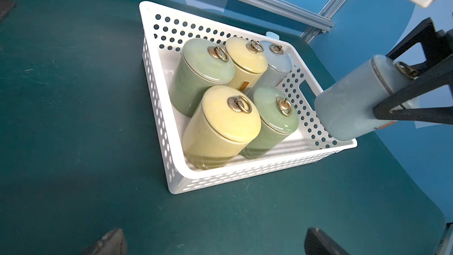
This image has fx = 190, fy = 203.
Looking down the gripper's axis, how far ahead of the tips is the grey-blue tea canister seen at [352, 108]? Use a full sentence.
The approach depth from the fingertips to the grey-blue tea canister seen at [352, 108] is about 15.5 cm.

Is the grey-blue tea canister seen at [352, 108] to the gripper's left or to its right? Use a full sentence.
The lateral correction needed for the grey-blue tea canister seen at [352, 108] is to the right.

